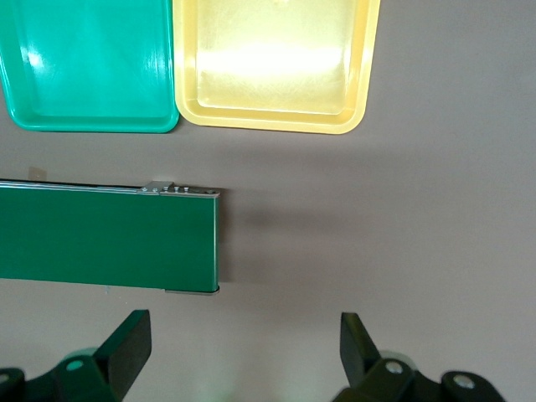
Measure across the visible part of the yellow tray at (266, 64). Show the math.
Real span ≈ 26.4 cm
Edges: (175, 67), (370, 67)
Apparent span = 370 − 175 = 195 px
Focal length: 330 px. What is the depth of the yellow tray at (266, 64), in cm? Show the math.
Distance = focal length × real span ÷ apparent span = 330 × 26.4 ÷ 195 = 44.7 cm
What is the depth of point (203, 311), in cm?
58.7
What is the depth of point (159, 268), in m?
0.486
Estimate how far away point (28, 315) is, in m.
0.605
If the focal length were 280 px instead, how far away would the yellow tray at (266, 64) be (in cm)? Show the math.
Distance = focal length × real span ÷ apparent span = 280 × 26.4 ÷ 195 = 37.9 cm
